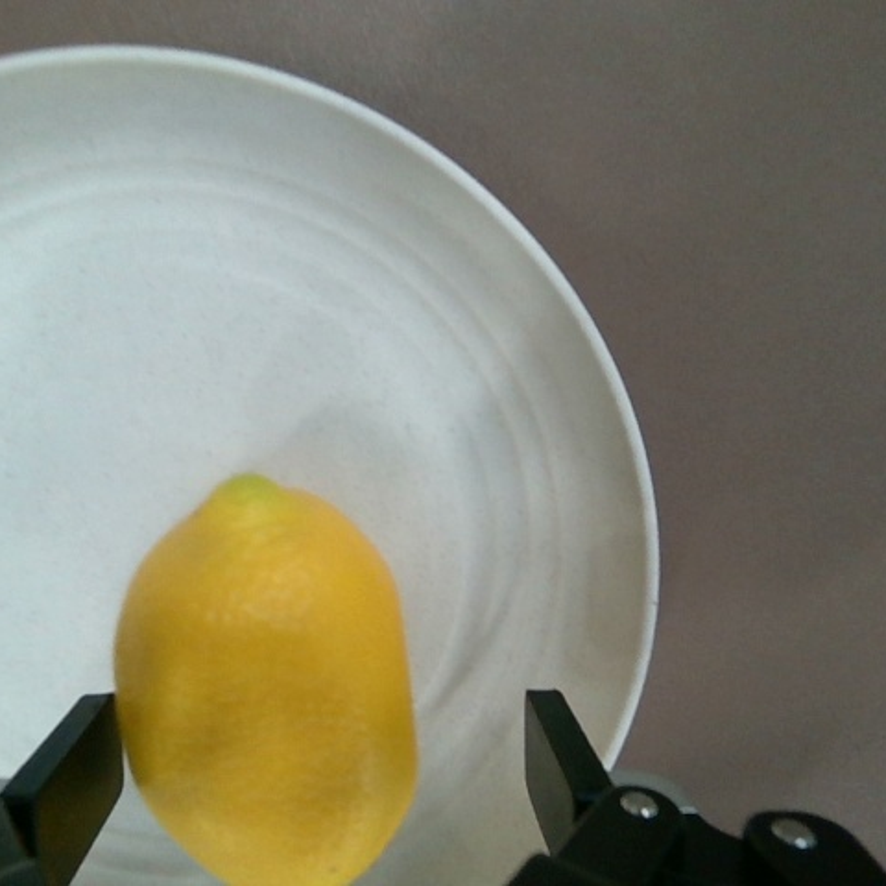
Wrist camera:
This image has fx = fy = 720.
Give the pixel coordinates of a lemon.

(266, 704)

